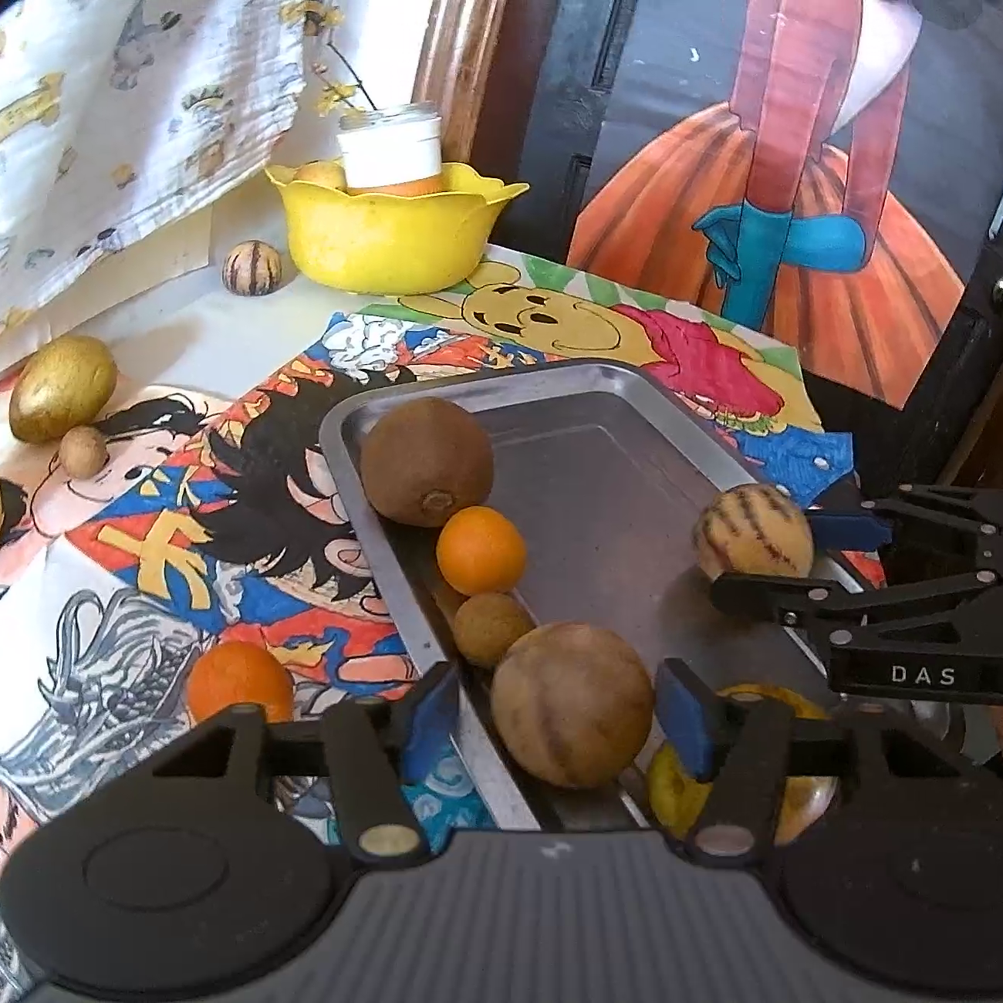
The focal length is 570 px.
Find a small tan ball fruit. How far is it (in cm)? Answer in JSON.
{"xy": [491, 627], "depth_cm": 18.7}
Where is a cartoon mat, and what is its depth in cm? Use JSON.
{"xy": [167, 540], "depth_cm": 19.5}
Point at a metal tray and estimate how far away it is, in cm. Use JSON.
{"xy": [599, 463], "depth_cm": 29.8}
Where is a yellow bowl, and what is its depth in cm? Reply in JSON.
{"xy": [391, 231], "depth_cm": 35.8}
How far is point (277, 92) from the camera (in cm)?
30.8
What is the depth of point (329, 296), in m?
0.410
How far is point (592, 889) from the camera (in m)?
0.049
